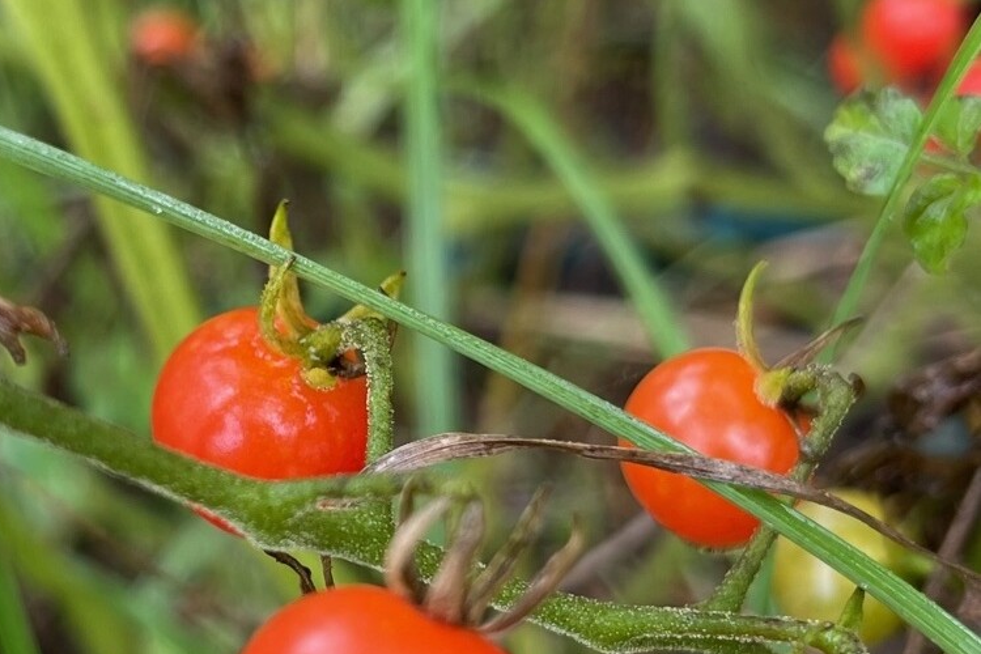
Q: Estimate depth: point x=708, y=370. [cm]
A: About 16.0 centimeters.
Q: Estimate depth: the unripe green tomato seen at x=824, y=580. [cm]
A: About 18.8 centimeters.
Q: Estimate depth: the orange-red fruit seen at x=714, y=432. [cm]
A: About 15.8 centimeters.
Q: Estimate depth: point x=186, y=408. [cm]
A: About 15.0 centimeters.
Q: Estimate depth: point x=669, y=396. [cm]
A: About 16.0 centimeters.
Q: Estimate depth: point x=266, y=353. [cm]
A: About 15.1 centimeters.
